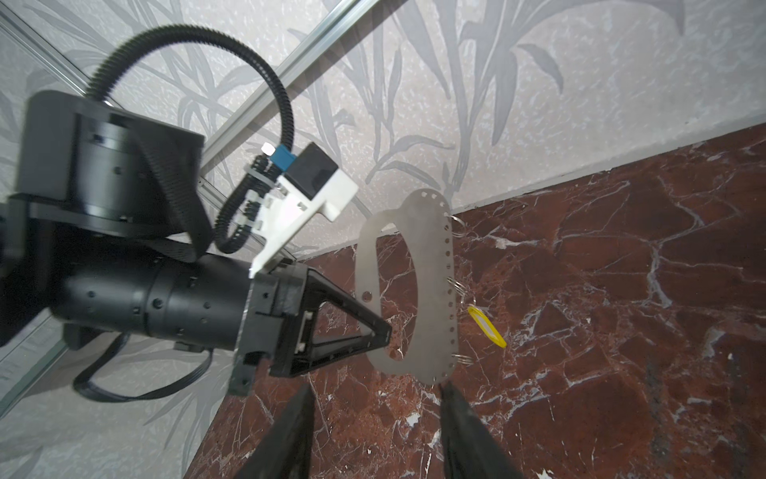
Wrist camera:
Which way should I jog the tool to line it up with the yellow tag, left or right?
right
Estimate how much forward motion is left before the fingertips draw even with the yellow tag.
25.8 centimeters
